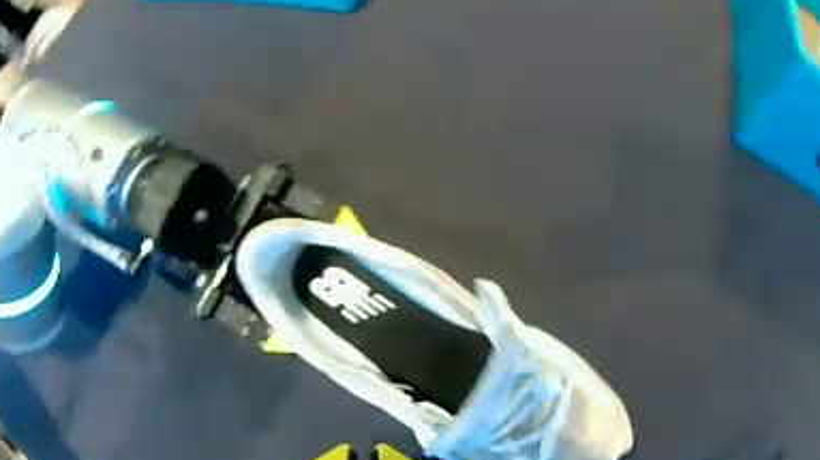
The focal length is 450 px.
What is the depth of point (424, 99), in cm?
38.2
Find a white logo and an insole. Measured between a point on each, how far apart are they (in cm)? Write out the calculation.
White logo: pixel (339, 289), depth ~ 32.4 cm
Insole: pixel (424, 354), depth ~ 30.5 cm
Difference across the image ~ 7.4 cm
Depth difference = 32.4 - 30.5 = 1.9 cm
Distance = sqrt(difference across the image**2 + depth difference**2) = sqrt(7.4**2 + 1.9**2) = 7.6 cm
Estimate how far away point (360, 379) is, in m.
0.27
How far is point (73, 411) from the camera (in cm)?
41.0
